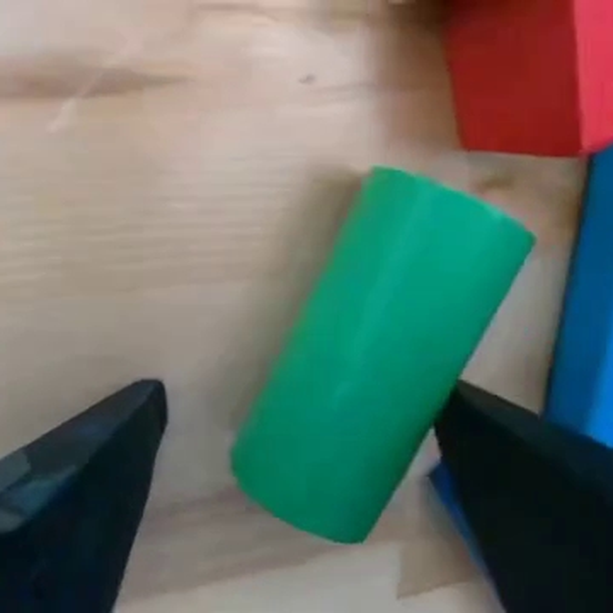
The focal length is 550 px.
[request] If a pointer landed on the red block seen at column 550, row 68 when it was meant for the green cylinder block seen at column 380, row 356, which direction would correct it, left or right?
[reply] left
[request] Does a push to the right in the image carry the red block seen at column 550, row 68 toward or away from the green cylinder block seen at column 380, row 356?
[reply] away from
